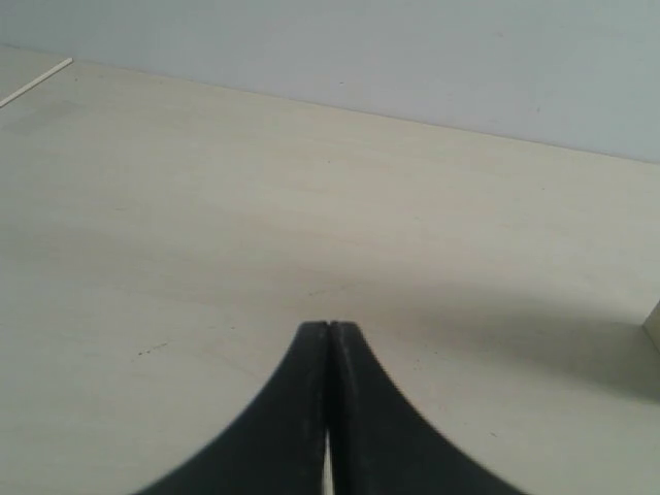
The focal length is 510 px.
How much further from the lens than pixel (649, 278) is the thin white strip @ (36, 83), in centimetres?
=> 14 centimetres
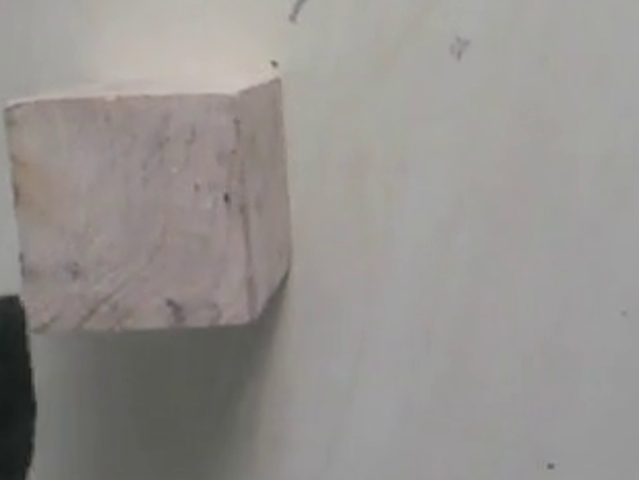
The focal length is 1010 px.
How much further from the lens than the small cube @ (141, 205) is pixel (100, 344), in centimetres?
=> 5 centimetres
